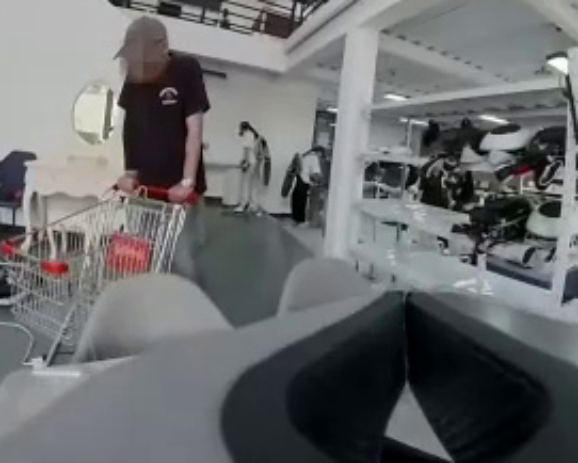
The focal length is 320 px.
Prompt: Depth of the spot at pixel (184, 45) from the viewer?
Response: 456.0 centimeters

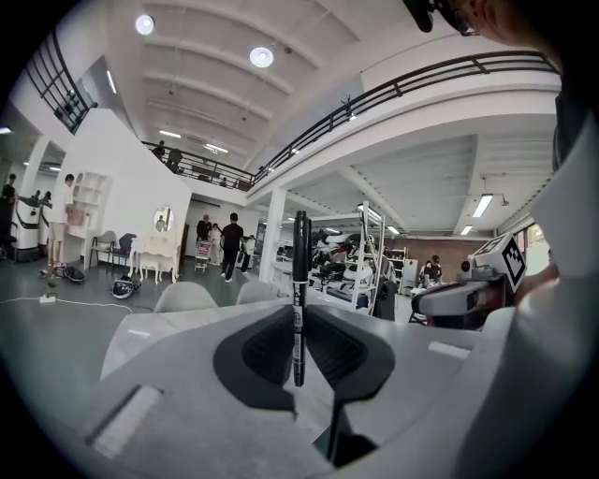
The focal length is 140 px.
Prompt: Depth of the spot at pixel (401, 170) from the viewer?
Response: 210.2 centimeters

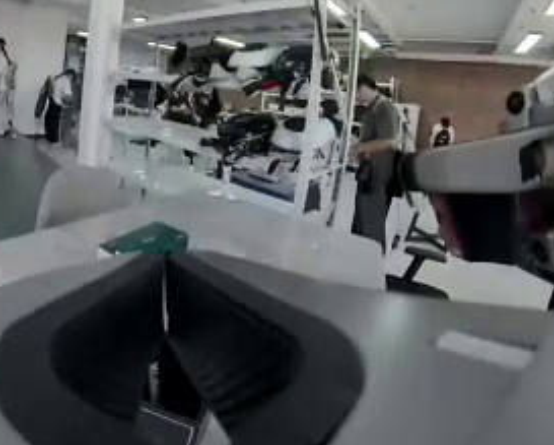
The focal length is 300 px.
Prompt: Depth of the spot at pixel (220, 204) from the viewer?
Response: 105.3 centimeters

